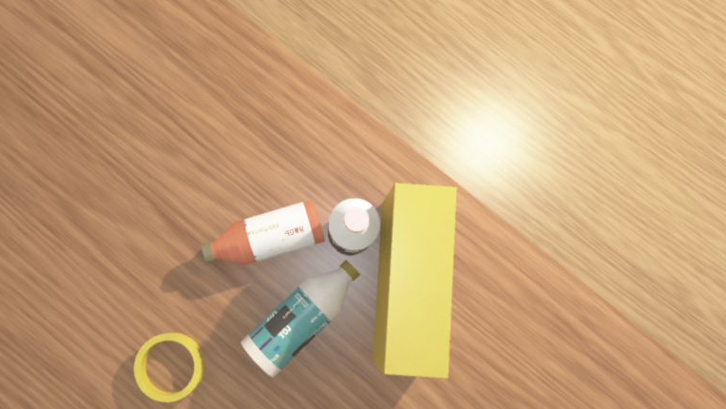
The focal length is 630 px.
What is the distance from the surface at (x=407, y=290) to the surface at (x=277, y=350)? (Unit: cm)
20.7 centimetres
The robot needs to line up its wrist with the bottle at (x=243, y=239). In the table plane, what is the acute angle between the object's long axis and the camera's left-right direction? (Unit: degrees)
17 deg
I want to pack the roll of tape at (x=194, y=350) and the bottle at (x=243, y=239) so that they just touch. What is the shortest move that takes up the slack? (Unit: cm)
10.9 centimetres
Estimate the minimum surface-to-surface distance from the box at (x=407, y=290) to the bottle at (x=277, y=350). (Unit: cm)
2.8 centimetres
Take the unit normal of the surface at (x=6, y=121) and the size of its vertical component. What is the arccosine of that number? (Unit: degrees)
0 deg
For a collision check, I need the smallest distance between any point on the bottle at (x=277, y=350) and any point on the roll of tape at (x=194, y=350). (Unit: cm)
6.4 centimetres
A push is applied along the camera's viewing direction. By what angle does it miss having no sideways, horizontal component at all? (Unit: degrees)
9 deg
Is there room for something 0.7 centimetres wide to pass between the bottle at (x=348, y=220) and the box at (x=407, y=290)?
yes
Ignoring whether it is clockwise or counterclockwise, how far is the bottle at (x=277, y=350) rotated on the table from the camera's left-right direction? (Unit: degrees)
44 deg
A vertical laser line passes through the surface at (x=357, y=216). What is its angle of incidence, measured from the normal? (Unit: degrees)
0 deg
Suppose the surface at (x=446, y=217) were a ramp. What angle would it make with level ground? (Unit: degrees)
0 deg
